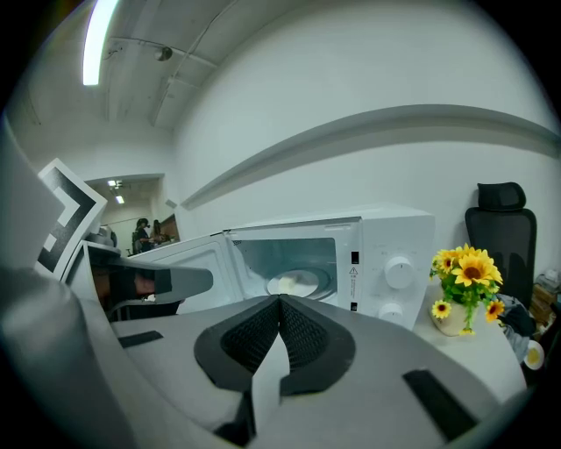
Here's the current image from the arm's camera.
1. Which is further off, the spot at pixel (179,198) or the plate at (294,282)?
the spot at pixel (179,198)
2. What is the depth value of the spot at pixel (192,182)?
approximately 162.1 cm
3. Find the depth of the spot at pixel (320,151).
approximately 81.7 cm
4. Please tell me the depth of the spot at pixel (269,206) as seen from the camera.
approximately 115.0 cm
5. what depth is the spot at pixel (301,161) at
approximately 90.8 cm
